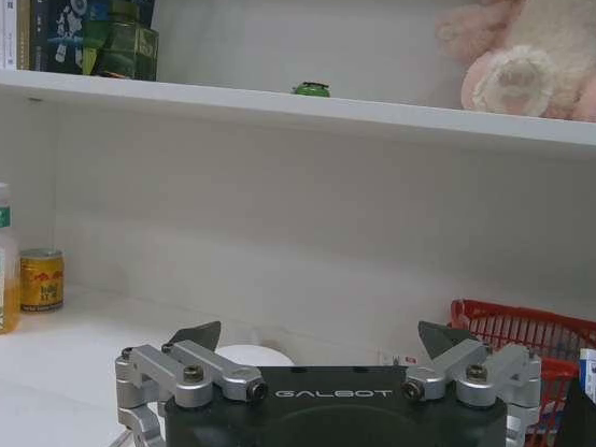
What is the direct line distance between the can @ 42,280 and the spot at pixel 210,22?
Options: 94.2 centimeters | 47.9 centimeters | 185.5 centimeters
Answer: 47.9 centimeters
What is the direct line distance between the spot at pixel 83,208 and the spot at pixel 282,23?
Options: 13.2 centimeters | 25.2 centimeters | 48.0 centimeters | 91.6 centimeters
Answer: 48.0 centimeters
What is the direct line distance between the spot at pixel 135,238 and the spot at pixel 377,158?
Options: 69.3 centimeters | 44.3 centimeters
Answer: 44.3 centimeters
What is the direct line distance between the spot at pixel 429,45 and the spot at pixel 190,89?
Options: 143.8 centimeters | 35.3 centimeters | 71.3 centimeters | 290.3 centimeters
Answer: 35.3 centimeters
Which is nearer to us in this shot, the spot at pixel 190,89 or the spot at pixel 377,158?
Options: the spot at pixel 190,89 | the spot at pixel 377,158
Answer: the spot at pixel 190,89
